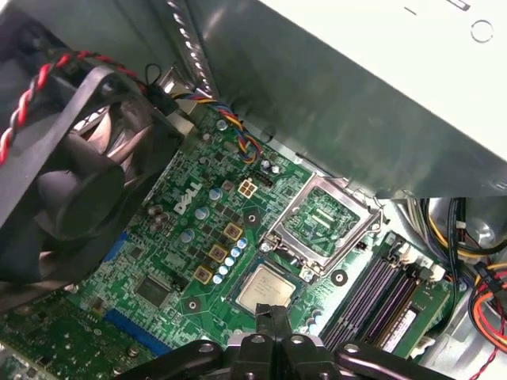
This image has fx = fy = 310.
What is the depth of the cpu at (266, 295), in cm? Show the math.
Physical span: about 3.0 cm
Edges: (247, 282), (282, 305)
Span in pixels = sqrt((282 - 247)^2 + (305 - 282)^2) = 42 px
Distance = focal length * physical span / span in pixels = 310 * 3.0 / 42 = 22.1 cm
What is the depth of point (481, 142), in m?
0.083
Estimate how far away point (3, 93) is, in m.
0.087
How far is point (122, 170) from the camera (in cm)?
13.4
